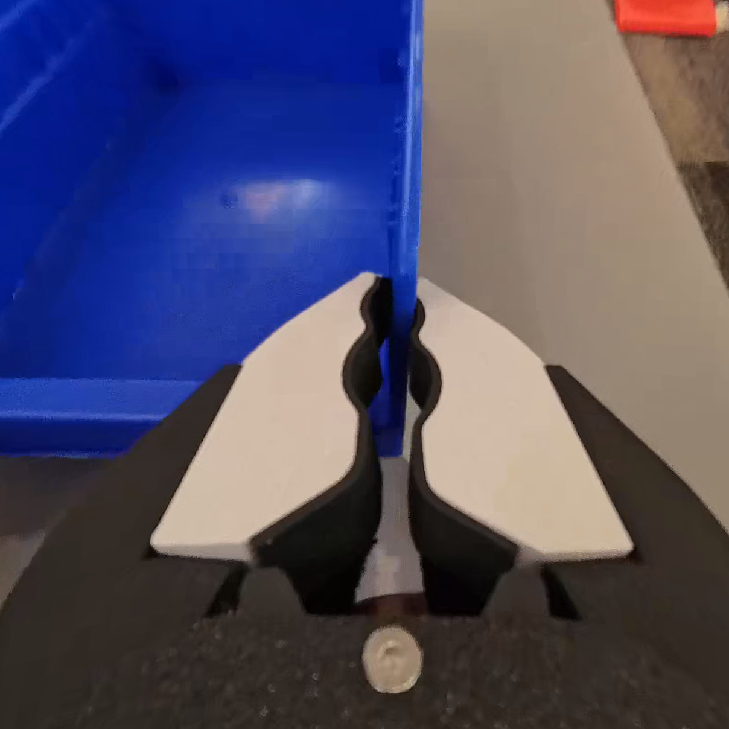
**Question:** How far back from the lens is the point at [682, 501]?
**Answer:** It's about 6.8cm away.

**Question:** Find the real distance, not the image one, between the point at [362, 459] and the point at [447, 536].
**Answer:** About 1.7cm, straight-line.

**Question:** How far does the camera sit from the point at [447, 536]?
**Answer:** Close to 7.2cm.

**Question:** does the point at [140, 546] sit further than 3cm away from the lens
Yes or no?
**Answer:** Yes.

**Question:** distance from camera to the point at [362, 459]?
**Answer:** Close to 7.6cm.

**Question:** Find the depth of the point at [477, 486].
**Answer:** Depth: 7.2cm.

